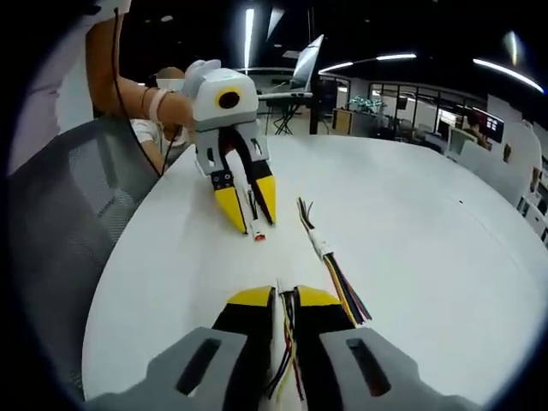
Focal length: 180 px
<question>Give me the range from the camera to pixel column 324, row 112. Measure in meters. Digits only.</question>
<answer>4.554</answer>
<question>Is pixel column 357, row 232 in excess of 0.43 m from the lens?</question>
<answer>Nope</answer>
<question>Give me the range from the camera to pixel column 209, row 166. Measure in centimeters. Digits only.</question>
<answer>18.5</answer>
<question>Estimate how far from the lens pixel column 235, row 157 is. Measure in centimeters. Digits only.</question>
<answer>38.6</answer>
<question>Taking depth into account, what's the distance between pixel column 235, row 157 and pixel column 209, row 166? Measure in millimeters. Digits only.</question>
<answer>213</answer>
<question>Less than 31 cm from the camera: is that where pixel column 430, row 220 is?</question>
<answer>Yep</answer>
